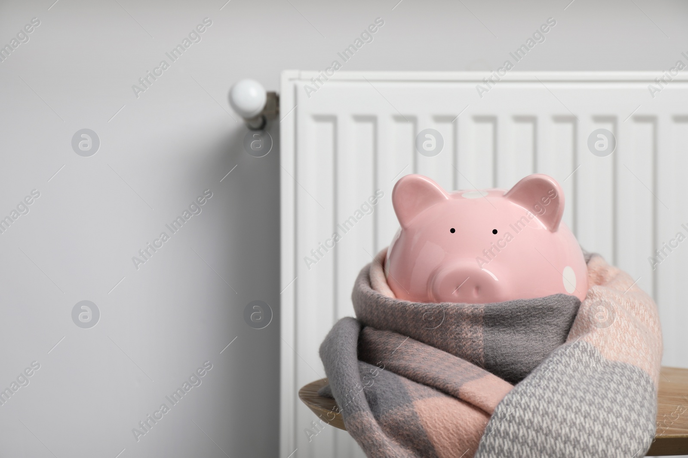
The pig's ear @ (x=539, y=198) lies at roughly 54 centimetres from the camera.
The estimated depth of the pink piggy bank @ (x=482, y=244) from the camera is 52 centimetres.
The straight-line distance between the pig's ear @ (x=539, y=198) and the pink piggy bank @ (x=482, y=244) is 7 centimetres.
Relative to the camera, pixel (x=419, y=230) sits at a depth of 55 centimetres.
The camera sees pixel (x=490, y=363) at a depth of 50 centimetres.
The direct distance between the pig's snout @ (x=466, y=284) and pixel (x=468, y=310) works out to 2 centimetres.
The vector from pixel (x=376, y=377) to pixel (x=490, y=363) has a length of 9 centimetres.
